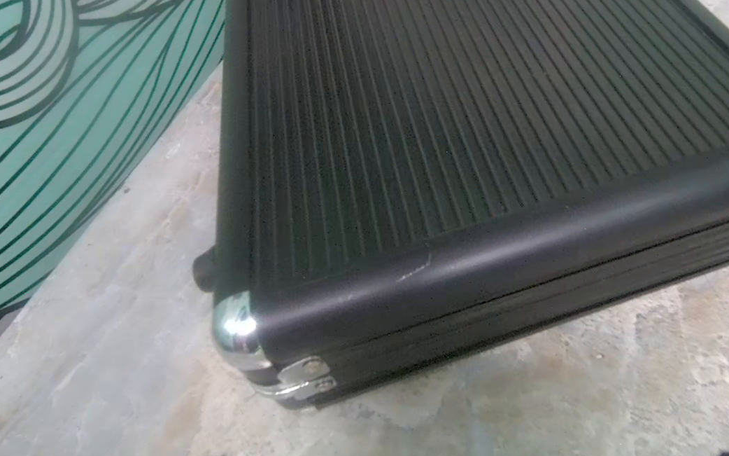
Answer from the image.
Work out whether point (521, 280) or point (419, 391) is the more distant one.

point (419, 391)

whats closer to the camera point (702, 332) or point (148, 400)

point (702, 332)

camera to point (610, 169) distance pls
Answer in m.

0.143 m

Is point (674, 170) at less than 0.073 m from the camera?

no

how far away is point (382, 109) from the camera in this shot
Answer in m.

0.187 m

For the log: distance between point (674, 170) and point (610, 169), in m?

0.021 m

